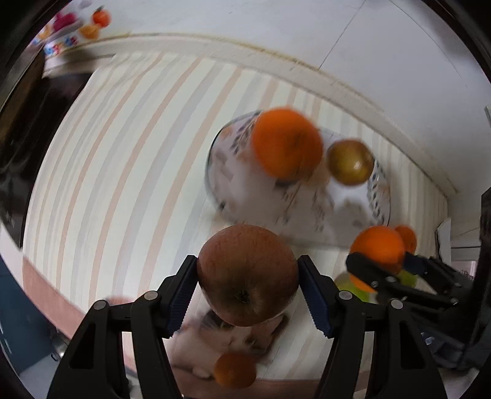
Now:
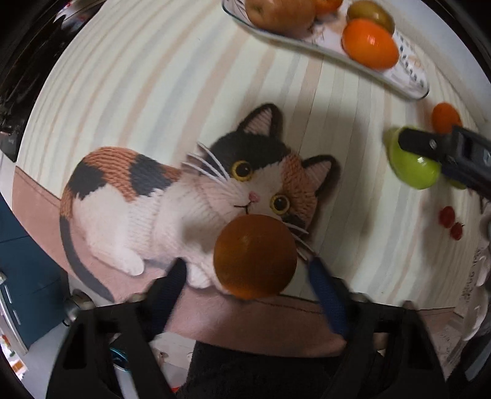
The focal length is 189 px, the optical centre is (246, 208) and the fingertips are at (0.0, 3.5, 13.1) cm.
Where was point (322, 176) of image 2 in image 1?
[276, 325]
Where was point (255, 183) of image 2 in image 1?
[234, 332]
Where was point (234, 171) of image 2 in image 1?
[221, 327]
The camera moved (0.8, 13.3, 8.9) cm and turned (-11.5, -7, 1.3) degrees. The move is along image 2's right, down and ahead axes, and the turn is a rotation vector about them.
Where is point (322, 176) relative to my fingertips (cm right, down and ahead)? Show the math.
In image 1: (276, 325)
Lens distortion: too large to triangulate
Estimated depth ≈ 14.3 cm
Right of the camera ≈ 6.1 cm
Down from the camera ≈ -2.5 cm
From the fingertips = (right, down, depth) - fingertips = (6.1, -2.5, 14.3) - (0.0, 3.5, 13.1) = (6.1, -6.0, 1.2) cm
Between the fingers? no
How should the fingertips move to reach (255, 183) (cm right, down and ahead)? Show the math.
In image 1: (234, 332)
Lens distortion: too large to triangulate
Estimated depth ≈ 14.2 cm
Right of the camera = (x - centre x) * depth / focal length = (255 - 246) * 14.2 / 189 = 0.7 cm
Down from the camera = (y - centre y) * depth / focal length = (183 - 208) * 14.2 / 189 = -1.9 cm
From the fingertips = (right, down, depth) - fingertips = (0.7, -1.9, 14.2) - (0.0, 3.5, 13.1) = (0.7, -5.4, 1.1) cm
Between the fingers? no
